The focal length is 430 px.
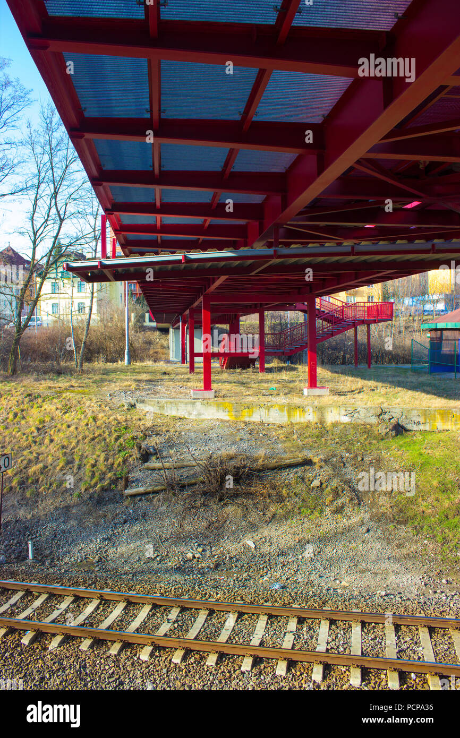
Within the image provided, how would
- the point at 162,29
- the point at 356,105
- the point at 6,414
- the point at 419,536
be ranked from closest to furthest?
the point at 162,29 < the point at 356,105 < the point at 419,536 < the point at 6,414

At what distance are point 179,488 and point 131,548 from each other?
213cm

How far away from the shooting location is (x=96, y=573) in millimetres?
7258

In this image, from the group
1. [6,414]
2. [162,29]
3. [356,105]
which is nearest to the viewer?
[162,29]

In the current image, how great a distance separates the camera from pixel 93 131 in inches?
183

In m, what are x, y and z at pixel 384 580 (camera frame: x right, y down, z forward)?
(2.48, 3.39, 6.90)

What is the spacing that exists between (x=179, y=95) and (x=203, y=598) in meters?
6.40

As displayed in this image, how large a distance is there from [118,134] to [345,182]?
330 centimetres

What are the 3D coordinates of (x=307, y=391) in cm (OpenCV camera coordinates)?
(278, 79, 1538)

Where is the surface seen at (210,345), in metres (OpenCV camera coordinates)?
(-0.67, -0.77, 14.42)

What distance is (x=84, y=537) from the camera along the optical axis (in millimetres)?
8641

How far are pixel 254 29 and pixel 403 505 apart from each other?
351 inches

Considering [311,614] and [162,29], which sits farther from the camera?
[311,614]

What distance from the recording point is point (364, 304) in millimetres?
23453

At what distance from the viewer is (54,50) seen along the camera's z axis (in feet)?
10.9

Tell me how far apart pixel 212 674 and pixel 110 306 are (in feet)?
127

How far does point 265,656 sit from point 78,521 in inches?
225

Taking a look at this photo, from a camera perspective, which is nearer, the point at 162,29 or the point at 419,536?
the point at 162,29

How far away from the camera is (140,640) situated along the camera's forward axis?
206 inches

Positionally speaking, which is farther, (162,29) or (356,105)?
(356,105)

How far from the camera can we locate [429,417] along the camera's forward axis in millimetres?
12594

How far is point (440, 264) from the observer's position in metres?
11.0

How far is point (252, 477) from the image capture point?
1021cm
